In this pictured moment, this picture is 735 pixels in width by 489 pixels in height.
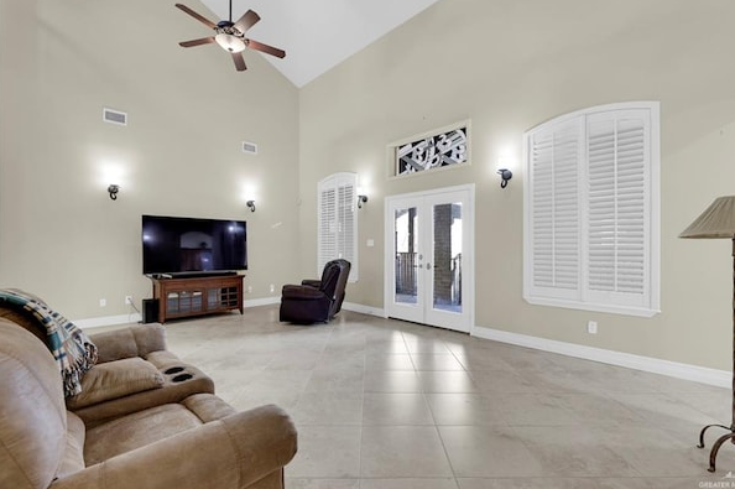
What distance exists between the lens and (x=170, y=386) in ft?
6.01

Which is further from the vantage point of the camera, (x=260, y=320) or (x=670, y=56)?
(x=260, y=320)

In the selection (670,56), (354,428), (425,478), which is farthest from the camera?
(670,56)

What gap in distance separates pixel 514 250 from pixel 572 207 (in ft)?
2.82

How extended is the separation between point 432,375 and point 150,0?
7.43m

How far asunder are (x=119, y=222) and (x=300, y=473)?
5.44m

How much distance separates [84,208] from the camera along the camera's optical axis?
17.4 feet

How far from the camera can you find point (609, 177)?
3582 mm

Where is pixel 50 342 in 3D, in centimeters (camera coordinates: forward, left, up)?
(140, 128, -39)

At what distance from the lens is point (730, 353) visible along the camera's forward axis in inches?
118

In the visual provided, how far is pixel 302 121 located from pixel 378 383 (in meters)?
6.41

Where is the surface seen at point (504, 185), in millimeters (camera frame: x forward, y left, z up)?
(4438, -1821, 792)

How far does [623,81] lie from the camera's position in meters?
3.50

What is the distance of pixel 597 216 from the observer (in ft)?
12.0

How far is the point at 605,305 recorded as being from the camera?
364cm

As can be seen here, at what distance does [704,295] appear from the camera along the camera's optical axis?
3.11m

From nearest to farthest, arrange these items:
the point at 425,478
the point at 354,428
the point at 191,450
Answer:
the point at 191,450
the point at 425,478
the point at 354,428

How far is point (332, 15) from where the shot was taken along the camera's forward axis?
19.3 feet

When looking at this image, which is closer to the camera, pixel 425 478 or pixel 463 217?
pixel 425 478

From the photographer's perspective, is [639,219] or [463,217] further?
[463,217]

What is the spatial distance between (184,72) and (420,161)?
4651 millimetres

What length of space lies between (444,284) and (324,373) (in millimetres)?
2491

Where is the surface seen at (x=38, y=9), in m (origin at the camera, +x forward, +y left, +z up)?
(4.93, 4.76, 3.42)
